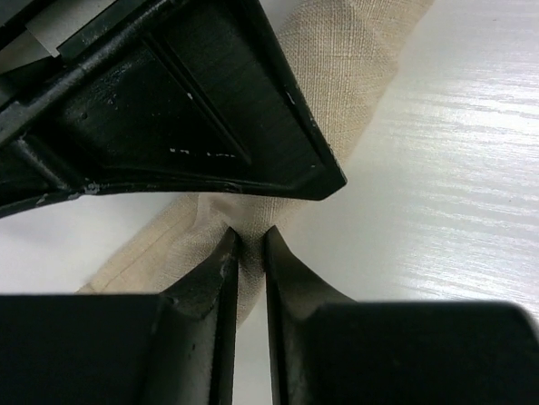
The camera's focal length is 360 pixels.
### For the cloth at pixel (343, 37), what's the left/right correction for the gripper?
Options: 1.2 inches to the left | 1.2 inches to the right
1.2 inches to the right

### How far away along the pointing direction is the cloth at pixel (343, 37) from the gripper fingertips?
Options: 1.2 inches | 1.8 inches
1.2 inches

